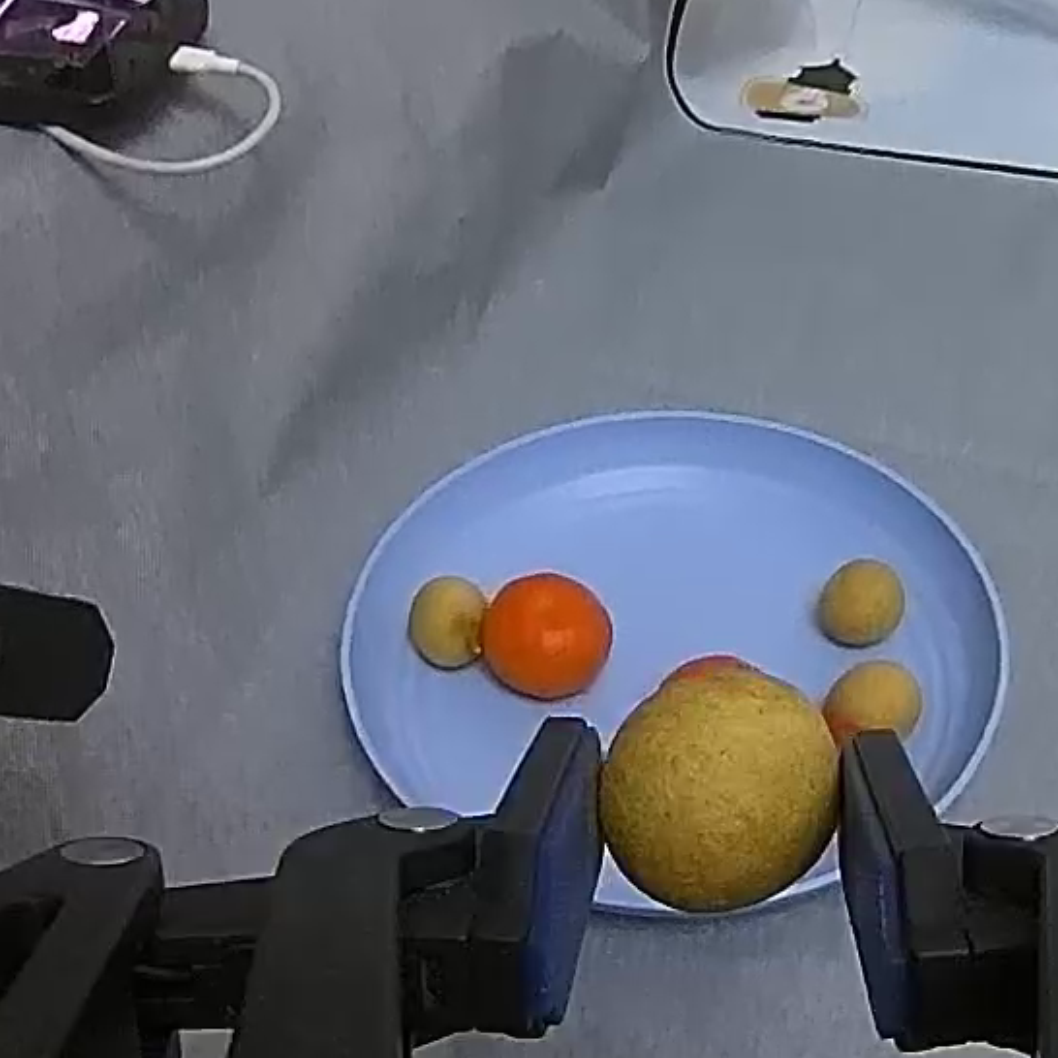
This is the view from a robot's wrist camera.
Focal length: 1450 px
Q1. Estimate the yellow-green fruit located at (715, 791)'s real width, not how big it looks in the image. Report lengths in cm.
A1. The true width of the yellow-green fruit located at (715, 791) is 2 centimetres.

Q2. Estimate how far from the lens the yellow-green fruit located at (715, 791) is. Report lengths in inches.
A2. Measured from the camera, the yellow-green fruit located at (715, 791) is 5 inches away.

